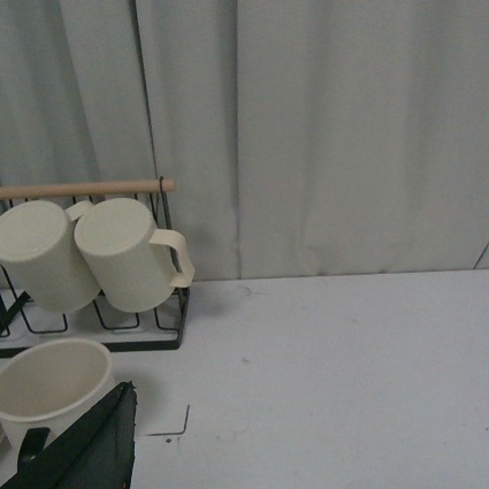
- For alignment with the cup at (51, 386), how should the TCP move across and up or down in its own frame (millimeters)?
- Left: 201 millimeters / down: 215 millimeters.
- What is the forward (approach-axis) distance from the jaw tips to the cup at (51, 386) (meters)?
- 0.229 meters.
